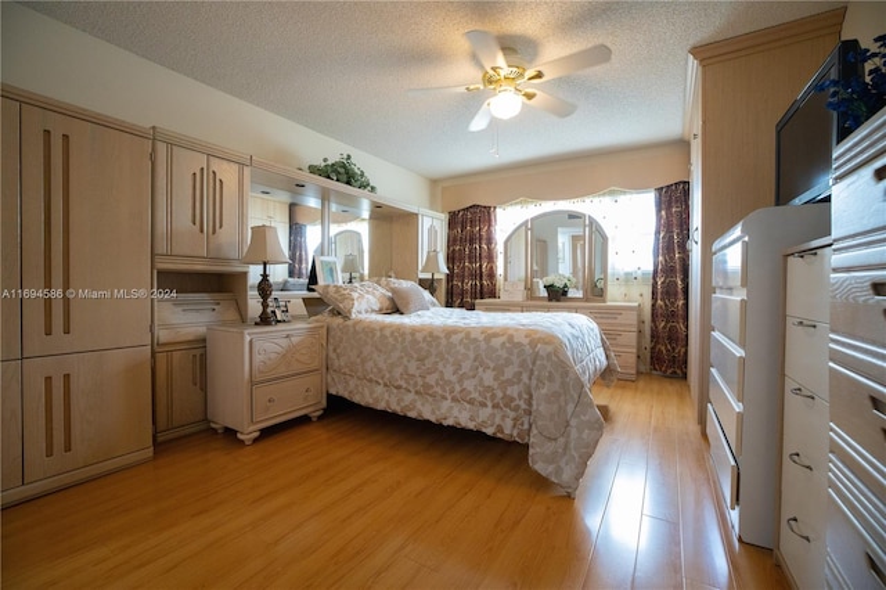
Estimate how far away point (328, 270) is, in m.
3.611
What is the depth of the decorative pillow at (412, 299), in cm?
321.5
